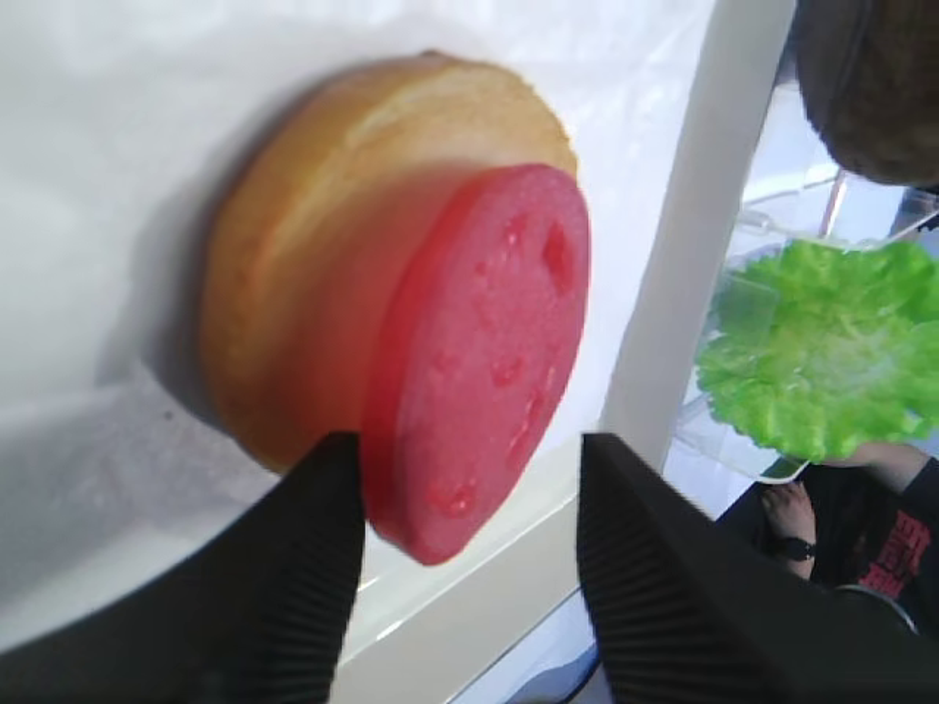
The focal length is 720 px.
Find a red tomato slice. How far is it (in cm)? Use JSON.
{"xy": [484, 319], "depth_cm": 12.6}
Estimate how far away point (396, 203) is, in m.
0.122
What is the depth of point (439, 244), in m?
0.112
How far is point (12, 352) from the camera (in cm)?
10.7
